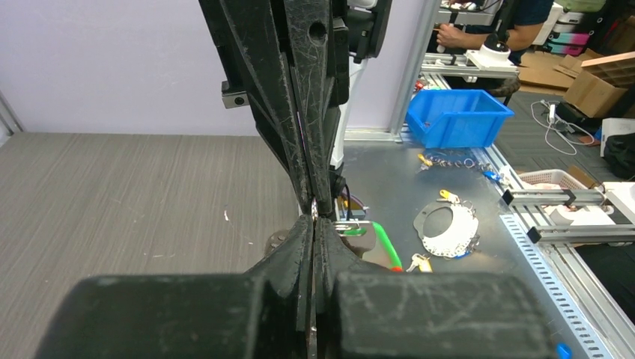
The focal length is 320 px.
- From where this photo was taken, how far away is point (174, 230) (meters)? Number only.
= 0.641
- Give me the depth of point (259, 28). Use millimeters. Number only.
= 139
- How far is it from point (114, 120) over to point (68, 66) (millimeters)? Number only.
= 157
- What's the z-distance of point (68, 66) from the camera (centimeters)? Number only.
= 74.2
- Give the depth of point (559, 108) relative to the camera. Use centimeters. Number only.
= 292.0
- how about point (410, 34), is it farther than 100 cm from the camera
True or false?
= False.
